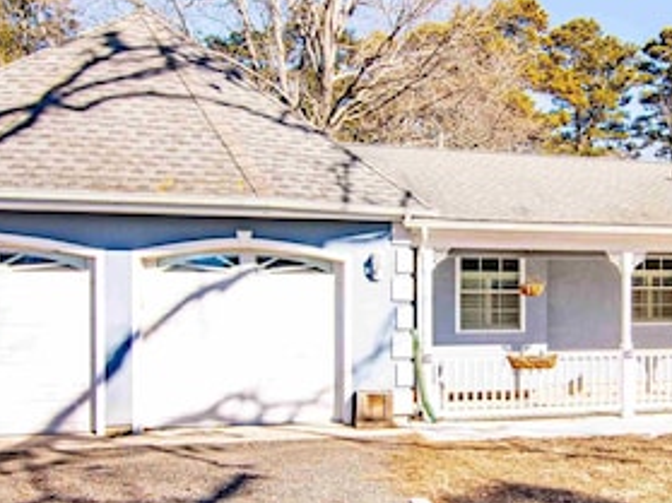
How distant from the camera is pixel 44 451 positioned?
8.75 m

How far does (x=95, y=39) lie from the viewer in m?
12.5

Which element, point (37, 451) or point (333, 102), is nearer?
point (37, 451)

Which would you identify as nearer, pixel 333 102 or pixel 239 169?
pixel 239 169

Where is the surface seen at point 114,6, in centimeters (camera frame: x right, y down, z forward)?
(-545, -620, 2181)

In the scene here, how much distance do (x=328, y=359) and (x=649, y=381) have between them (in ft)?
17.5

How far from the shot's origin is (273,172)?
10320 mm

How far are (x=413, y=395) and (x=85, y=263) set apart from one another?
428 centimetres

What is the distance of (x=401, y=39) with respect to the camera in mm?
20760

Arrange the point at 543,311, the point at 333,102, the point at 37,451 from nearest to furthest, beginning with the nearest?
1. the point at 37,451
2. the point at 543,311
3. the point at 333,102

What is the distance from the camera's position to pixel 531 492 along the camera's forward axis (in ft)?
21.7

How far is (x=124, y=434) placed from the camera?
31.4 ft

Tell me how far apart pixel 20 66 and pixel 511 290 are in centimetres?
782

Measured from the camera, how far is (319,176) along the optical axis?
10419mm

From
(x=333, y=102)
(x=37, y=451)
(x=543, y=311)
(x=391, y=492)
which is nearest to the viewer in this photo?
(x=391, y=492)

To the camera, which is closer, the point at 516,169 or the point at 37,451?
the point at 37,451

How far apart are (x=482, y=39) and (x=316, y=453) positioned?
1583 centimetres

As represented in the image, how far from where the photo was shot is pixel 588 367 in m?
11.5

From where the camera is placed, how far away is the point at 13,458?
8.41 metres

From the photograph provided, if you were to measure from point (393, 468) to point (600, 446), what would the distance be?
2720mm

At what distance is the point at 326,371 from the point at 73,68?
18.3ft

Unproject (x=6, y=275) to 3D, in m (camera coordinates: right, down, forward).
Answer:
(-3.70, 0.32, 9.79)

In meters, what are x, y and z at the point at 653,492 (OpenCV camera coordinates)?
(2.85, 2.16, 6.46)
